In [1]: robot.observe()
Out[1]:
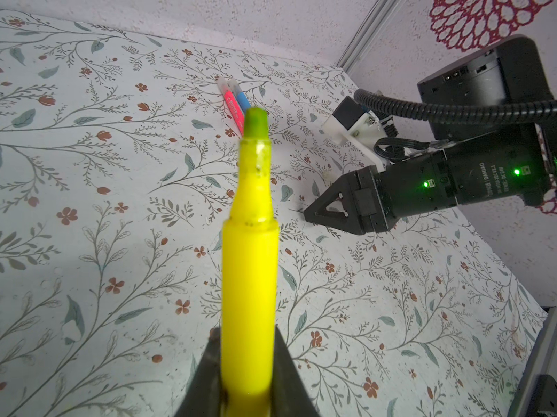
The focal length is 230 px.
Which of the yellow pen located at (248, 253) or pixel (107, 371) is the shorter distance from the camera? Going with the yellow pen located at (248, 253).
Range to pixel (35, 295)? It's 6.4 inches away.
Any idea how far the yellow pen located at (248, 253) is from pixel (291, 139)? Around 15.5 inches.
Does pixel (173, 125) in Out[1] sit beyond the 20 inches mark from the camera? no
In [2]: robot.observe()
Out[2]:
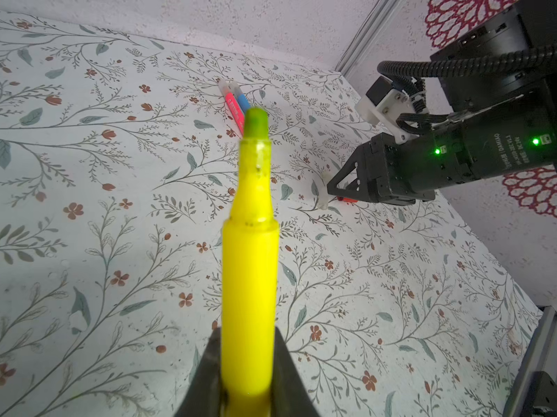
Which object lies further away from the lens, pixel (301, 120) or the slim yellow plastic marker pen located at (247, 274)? It would be pixel (301, 120).
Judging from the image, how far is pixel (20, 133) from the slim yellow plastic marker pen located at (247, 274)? Close to 12.6 inches.
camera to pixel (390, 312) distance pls That's 13.3 inches.
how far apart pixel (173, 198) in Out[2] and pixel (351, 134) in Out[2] Somewhere around 17.4 inches.
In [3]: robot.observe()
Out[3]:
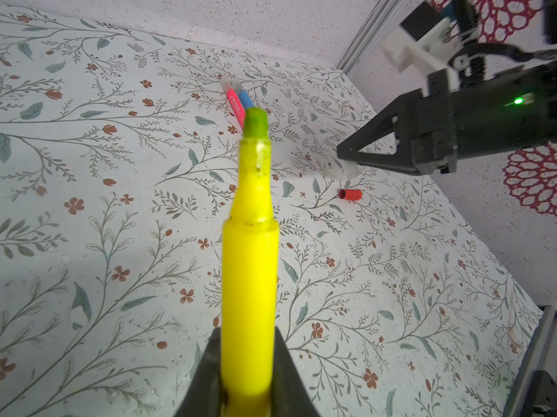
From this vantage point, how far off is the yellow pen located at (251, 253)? The camera is 2.2 inches from the yellow pen located at (251, 253).
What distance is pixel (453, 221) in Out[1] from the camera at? 21.7 inches.
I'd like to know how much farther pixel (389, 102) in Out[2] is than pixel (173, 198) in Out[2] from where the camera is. About 1.7 inches.
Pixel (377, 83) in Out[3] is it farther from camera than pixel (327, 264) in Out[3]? yes
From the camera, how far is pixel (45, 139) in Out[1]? Roughly 8.7 inches from the viewpoint.
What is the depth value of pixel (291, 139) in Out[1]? Roughly 16.9 inches.
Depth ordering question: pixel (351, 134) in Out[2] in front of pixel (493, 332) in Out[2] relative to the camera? no
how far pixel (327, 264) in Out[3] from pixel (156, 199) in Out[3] That's roughly 8.9 inches.
